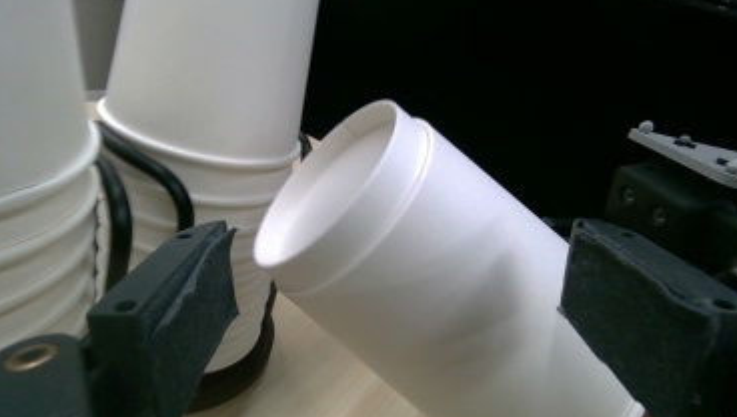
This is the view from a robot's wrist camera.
(1) In this picture, how far from the camera is the spot at (x=95, y=257)?
1: 0.139 metres
2: 0.037 metres
3: 0.271 metres
4: 0.072 metres
Solution: 1
(2) In this picture, how far from the camera is the spot at (x=75, y=73)?
1: 0.047 metres
2: 0.111 metres
3: 0.072 metres
Solution: 2
(3) In this picture, how far from the camera is the spot at (x=429, y=351)?
1: 0.123 metres
2: 0.243 metres
3: 0.478 metres
4: 0.062 metres
Solution: 1
(4) In this picture, how far from the camera is the spot at (x=687, y=225)?
1: 0.096 metres
2: 0.180 metres
Solution: 2
